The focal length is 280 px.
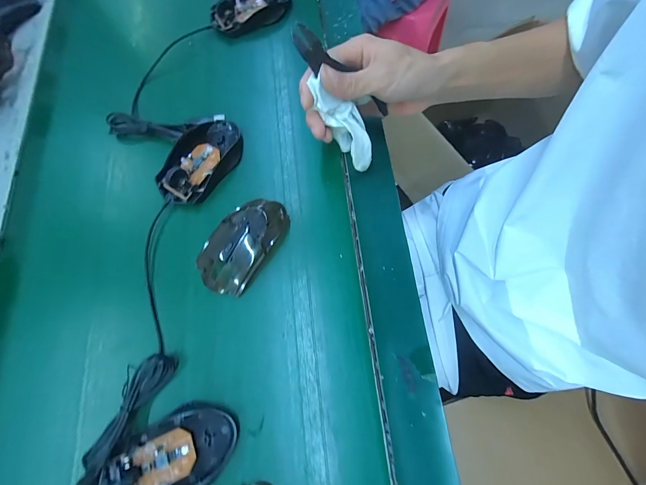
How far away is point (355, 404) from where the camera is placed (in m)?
0.259

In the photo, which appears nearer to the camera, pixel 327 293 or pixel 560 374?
pixel 327 293

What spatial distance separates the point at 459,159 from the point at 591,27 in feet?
1.759

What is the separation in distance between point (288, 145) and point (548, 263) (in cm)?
35.0

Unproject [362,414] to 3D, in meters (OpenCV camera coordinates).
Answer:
(0.036, 0.156, 0.259)

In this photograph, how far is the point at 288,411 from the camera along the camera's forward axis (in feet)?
0.852

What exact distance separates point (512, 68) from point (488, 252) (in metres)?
0.210

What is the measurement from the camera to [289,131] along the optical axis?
0.342 meters

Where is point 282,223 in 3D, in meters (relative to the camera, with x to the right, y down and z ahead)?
(-0.043, -0.020, 0.297)

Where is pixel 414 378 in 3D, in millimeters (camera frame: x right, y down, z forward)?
(82, 123, 257)

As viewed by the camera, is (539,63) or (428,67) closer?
(428,67)

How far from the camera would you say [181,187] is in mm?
309

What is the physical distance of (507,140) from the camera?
1061mm

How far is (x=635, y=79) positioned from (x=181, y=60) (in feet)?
1.524

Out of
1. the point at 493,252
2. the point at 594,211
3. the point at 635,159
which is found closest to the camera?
the point at 635,159

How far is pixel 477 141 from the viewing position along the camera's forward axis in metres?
1.077

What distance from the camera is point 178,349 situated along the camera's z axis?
0.925 ft

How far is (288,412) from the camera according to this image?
0.851 ft

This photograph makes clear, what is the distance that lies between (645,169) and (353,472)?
32.9 cm

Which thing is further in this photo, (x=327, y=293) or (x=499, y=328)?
(x=499, y=328)

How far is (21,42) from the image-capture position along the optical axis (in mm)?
407

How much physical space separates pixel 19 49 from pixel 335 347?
1.952 ft

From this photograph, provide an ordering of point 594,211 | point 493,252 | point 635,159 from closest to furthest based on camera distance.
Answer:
point 635,159, point 594,211, point 493,252
